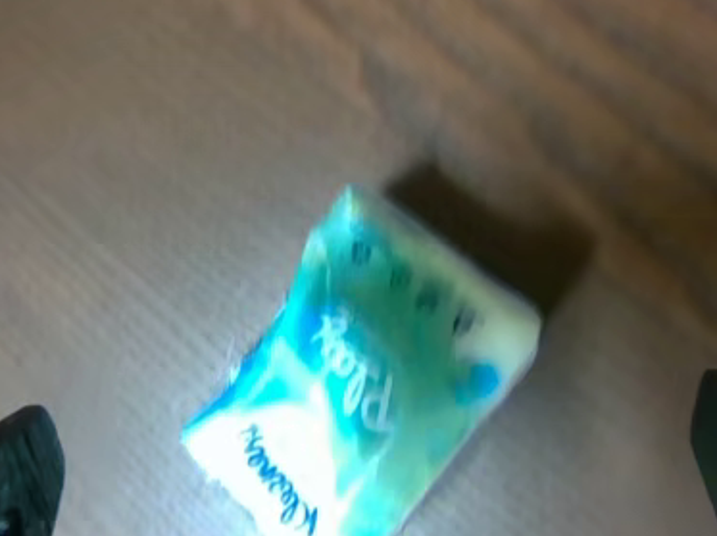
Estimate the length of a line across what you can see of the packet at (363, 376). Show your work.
True size: about 7.4 cm
Endpoints: (258, 522), (454, 252)
Size in pixels = sqrt((454 - 258)^2 + (522 - 252)^2) = 334 px
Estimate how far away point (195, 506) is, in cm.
17.5
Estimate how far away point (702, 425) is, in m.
0.093
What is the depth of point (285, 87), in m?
0.168
